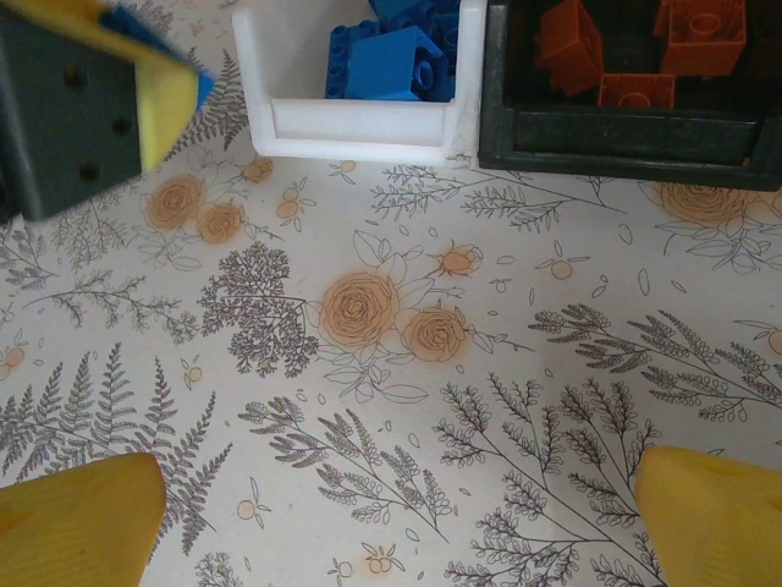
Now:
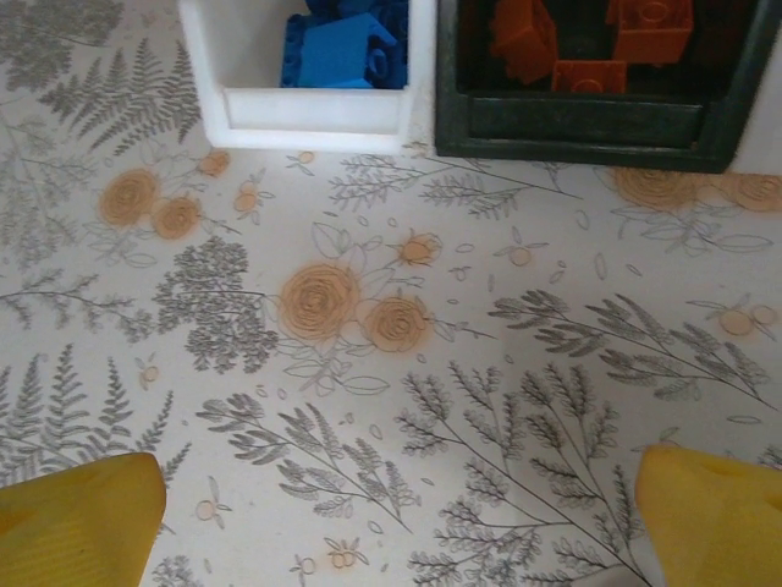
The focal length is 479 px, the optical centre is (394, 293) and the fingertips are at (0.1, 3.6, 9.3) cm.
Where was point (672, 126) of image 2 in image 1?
[724, 142]
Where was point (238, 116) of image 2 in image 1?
[284, 126]
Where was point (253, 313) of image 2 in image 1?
[294, 319]
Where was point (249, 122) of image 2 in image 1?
[294, 132]
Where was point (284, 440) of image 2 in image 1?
[323, 445]
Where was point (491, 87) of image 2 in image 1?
[536, 100]
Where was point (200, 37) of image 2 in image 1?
[251, 47]
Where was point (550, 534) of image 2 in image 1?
[589, 550]
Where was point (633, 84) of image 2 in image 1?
[681, 98]
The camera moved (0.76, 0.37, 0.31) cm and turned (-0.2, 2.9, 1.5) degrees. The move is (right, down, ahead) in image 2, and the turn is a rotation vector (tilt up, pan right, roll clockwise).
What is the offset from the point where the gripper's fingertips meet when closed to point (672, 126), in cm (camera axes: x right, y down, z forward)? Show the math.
In image 1: (724, 142)
Lens distortion: small
Corrected for the turn = (724, 142) rotated by (0.2, -2.9, -1.5) degrees = (686, 137)
Disparity in x = 686 - 672 = 14 px
Pixels from centre = 686 - 394 = 292 px
Depth = (focal length * move right - pixels from centre * move ahead) / disparity = (479 * 0.76 - 292 * 0.31) / 14 = (364.04 - 90.52) / 14 = 273.52 / 14 = 19.5 cm
Right of the camera = (x - centre x) * depth / focal length = (672 - 394) * 19.5 / 479 = 11.3 cm
Down from the camera = (y - centre y) * depth / focal length = (126 - 293) * 19.5 / 479 = -6.8 cm
Offset = (right, down, depth) - fingertips = (11.3, -6.8, 19.5) - (0.1, 3.6, 9.3) = (11.2, -10.4, 10.2) cm
Would closing now pinch that exact spot? no
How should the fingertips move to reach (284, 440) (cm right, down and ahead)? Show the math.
In image 1: (323, 445)
Lens distortion: small
Corrected for the turn = (323, 445) rotated by (0.2, -2.9, -1.5) degrees = (302, 447)
Disparity in x = 302 - 284 = 18 px
Pixels from centre = 302 - 394 = -92 px
Depth = (focal length * move right - pixels from centre * move ahead) / disparity = (479 * 0.76 - (-92) * 0.31) / 18 = (364.04 - (-28.52)) / 18 = 392.56 / 18 = 21.8 cm
Right of the camera = (x - centre x) * depth / focal length = (284 - 394) * 21.8 / 479 = -5.0 cm
Down from the camera = (y - centre y) * depth / focal length = (440 - 293) * 21.8 / 479 = 6.7 cm
Offset = (right, down, depth) - fingertips = (-5.0, 6.7, 21.8) - (0.1, 3.6, 9.3) = (-5.1, 3.1, 12.5) cm
Would closing now pinch that exact spot? no
